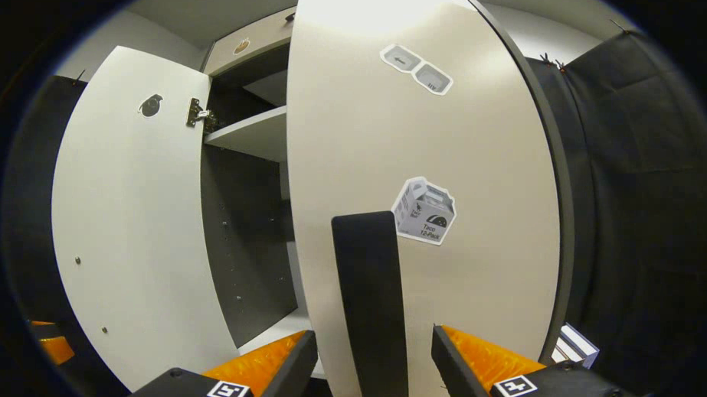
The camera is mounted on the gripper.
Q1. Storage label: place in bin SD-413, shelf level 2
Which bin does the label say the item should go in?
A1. Bin SD-413

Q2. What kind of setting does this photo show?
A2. It shows a pale cabinet with an open door, with dark fabric hanging on either side.

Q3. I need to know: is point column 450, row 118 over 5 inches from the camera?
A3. yes

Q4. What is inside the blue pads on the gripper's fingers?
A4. The pads are orange, not blue.

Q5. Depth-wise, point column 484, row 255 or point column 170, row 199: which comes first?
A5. Between point column 170, row 199 and point column 484, row 255, the nearer to the camera turns out to be point column 484, row 255.

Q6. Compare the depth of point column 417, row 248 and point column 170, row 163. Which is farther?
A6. Of point column 417, row 248 and point column 170, row 163, the more remote from the camera is point column 170, row 163.

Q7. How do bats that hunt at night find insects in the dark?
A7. Many of them use echolocation, making high-pitched calls and listening for the echoes.

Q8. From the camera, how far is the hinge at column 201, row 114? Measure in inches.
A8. The camera is separated from the hinge at column 201, row 114 by 13.9 inches.

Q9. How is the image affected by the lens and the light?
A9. The wide-angle lens bends straight edges and darkens the corners, and there is a bright glare near the top.

